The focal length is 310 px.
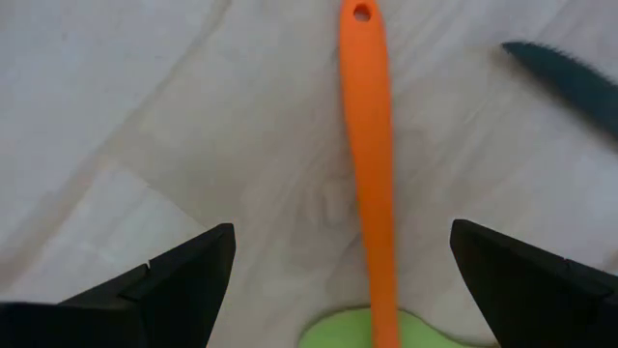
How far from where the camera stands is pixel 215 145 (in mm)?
119

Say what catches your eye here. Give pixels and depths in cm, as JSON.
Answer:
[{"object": "knife blade", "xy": [566, 72], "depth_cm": 11.6}, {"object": "orange handle", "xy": [372, 165], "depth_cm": 11.4}]

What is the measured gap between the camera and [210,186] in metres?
0.121

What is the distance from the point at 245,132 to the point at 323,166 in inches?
1.28

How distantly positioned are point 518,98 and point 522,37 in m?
0.022

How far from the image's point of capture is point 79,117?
114mm

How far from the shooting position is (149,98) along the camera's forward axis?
4.50 inches

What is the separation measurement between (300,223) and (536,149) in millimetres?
100

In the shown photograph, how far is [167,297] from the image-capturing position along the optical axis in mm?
67

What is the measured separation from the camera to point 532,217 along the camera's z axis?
13.0cm

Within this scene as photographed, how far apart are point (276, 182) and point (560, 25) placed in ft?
0.404

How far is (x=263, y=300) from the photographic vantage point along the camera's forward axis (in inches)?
5.16

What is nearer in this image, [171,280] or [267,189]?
[171,280]

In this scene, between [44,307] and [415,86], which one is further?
[415,86]

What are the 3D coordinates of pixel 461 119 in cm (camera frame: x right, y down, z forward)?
(5.8, -2.3, 12.1)

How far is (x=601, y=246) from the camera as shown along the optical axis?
13.4 centimetres

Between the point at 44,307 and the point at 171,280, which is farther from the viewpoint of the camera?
the point at 171,280

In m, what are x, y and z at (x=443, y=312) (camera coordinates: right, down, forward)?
(0.058, 0.059, 0.136)
